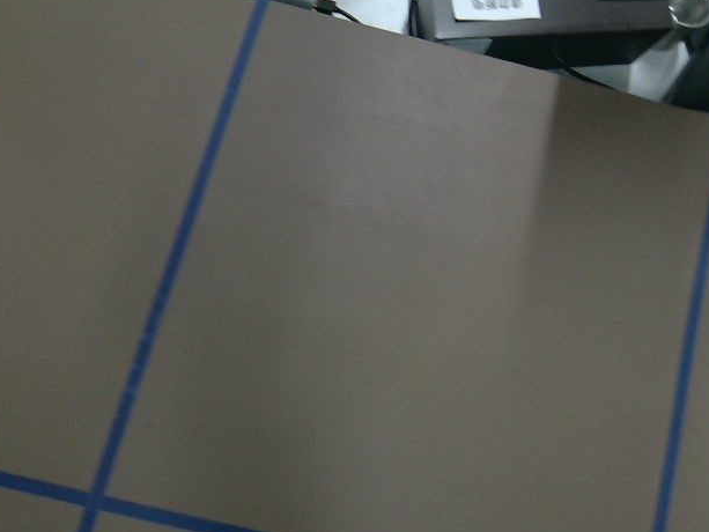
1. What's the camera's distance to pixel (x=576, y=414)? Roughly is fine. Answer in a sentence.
The camera is separated from pixel (x=576, y=414) by 16 inches.
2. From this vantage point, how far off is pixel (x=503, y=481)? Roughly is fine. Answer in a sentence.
By my estimate, pixel (x=503, y=481) is 15 inches from the camera.
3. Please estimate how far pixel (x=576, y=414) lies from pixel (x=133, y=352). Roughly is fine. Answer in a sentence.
The straight-line distance between pixel (x=576, y=414) and pixel (x=133, y=352) is 13 inches.
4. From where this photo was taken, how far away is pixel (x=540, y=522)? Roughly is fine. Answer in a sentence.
The distance between the lens and pixel (x=540, y=522) is 15 inches.
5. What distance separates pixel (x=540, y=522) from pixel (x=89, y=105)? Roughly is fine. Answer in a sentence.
A string stretched from pixel (x=540, y=522) to pixel (x=89, y=105) would measure 18 inches.
